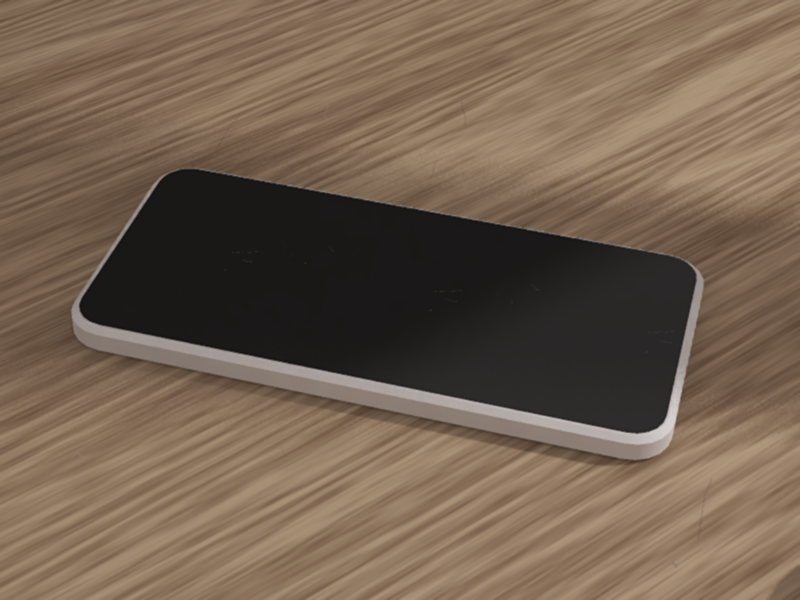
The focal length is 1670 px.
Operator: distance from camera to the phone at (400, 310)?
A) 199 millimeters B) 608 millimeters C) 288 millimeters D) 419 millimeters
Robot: D
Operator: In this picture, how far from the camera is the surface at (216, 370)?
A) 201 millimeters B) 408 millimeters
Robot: B
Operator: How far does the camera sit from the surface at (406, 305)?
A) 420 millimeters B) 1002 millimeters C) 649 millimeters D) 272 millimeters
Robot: A
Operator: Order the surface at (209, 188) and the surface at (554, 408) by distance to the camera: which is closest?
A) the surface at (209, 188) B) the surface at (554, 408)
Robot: B
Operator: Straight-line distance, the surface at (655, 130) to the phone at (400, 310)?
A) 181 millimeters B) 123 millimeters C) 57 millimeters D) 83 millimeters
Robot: B
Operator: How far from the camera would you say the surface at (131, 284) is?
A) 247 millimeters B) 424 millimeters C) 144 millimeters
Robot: B
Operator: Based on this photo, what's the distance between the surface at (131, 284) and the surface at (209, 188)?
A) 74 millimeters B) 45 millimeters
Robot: B
